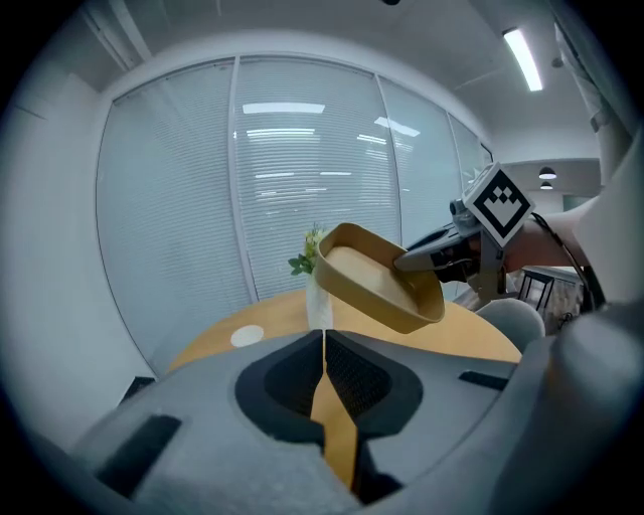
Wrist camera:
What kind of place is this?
It looks like an indoor office-style room with glass panels and blinds.

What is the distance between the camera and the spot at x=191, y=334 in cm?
around 77.3 cm

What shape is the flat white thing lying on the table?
Round, like a disc

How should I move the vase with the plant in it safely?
Grip it gently around its body and keep it upright so it doesn't tip over.

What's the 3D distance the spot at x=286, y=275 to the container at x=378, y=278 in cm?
around 75.9 cm

